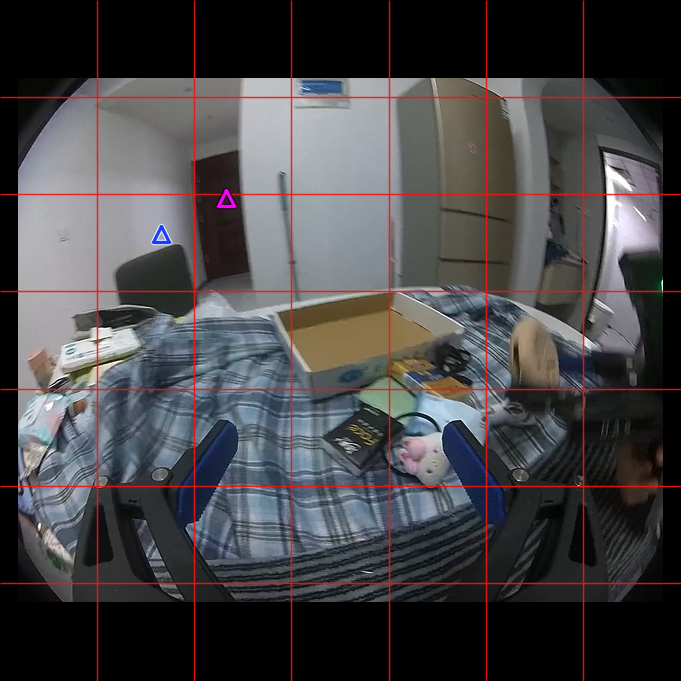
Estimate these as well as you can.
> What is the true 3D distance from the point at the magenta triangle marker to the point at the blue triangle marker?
roughly 143.6 centimetres
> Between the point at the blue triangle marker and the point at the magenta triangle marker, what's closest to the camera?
the point at the blue triangle marker
